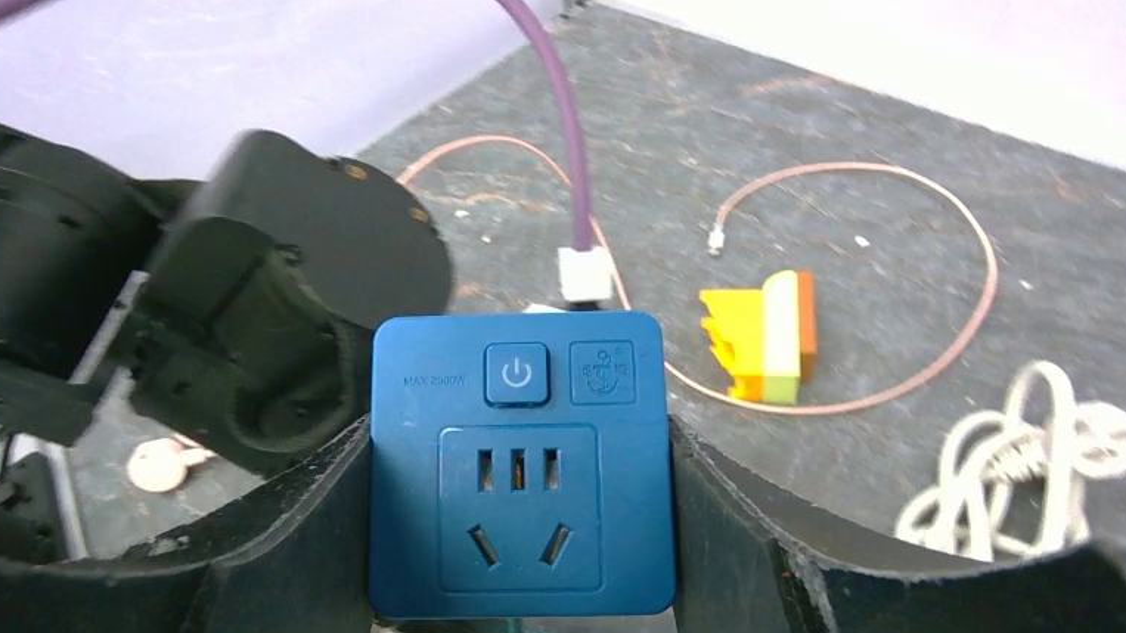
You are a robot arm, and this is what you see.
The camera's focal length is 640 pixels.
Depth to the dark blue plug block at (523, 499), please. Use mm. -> 119 millimeters from the camera.
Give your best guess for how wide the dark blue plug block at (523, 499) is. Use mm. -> About 56 millimeters across.
